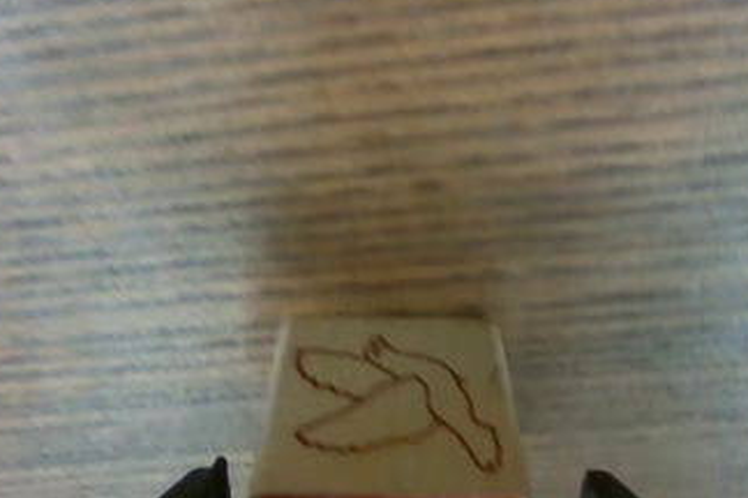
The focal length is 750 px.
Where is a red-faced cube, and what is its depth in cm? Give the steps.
Position in the image: (391, 476)
Edge pixels: (255, 483), (522, 483)
Size in pixels = 522 - 255 = 267 px
Real size: about 2.8 cm
Distance = focal length * real size / size in pixels = 750 * 2.8 / 267 = 7.9 cm
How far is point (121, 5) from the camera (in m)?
0.079
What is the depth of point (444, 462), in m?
0.080
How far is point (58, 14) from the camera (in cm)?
8.0
